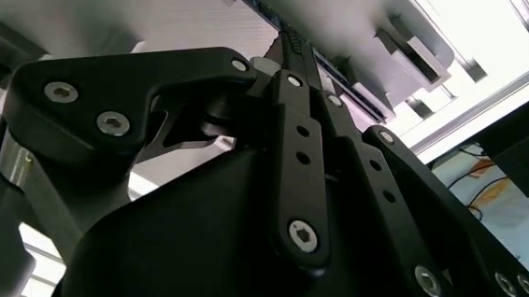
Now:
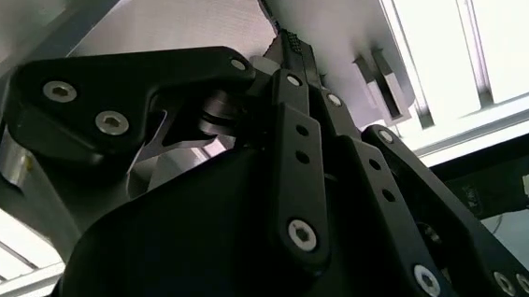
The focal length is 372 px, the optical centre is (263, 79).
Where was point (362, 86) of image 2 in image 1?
[389, 57]
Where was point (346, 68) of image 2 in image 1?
[368, 44]
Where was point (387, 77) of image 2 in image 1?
[410, 42]
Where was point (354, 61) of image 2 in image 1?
[375, 34]
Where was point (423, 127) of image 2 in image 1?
[475, 80]
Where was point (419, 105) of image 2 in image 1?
[464, 58]
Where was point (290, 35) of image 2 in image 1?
[290, 36]
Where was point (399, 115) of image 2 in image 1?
[437, 77]
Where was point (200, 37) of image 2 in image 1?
hidden
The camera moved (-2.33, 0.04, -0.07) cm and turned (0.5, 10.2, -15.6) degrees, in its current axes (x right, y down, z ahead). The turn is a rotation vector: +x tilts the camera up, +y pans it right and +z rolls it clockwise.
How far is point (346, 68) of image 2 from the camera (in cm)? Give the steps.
Same point in image 1: (368, 44)
Lens distortion: small
Corrected for the turn = (368, 44) rotated by (-0.5, -10.2, 15.6) degrees = (305, 68)
Shift in x = 305 - 346 = -41 px
Pixels from centre = 305 - 263 = 42 px
Depth = (focal length * move right - pixels from centre * move ahead) / shift = (372 * (-2.33) - 42 * (-0.07)) / (-41) = (-866.76 - (-2.94)) / (-41) = -863.82 / (-41) = 21.1 cm
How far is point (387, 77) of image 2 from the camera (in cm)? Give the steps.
Same point in image 1: (410, 42)
Lens distortion: small
Corrected for the turn = (410, 42) rotated by (-0.5, -10.2, 15.6) degrees = (342, 77)
Shift in x = 342 - 387 = -45 px
Pixels from centre = 342 - 263 = 79 px
Depth = (focal length * move right - pixels from centre * move ahead) / shift = (372 * (-2.33) - 79 * (-0.07)) / (-45) = (-866.76 - (-5.53)) / (-45) = -861.23 / (-45) = 19.1 cm
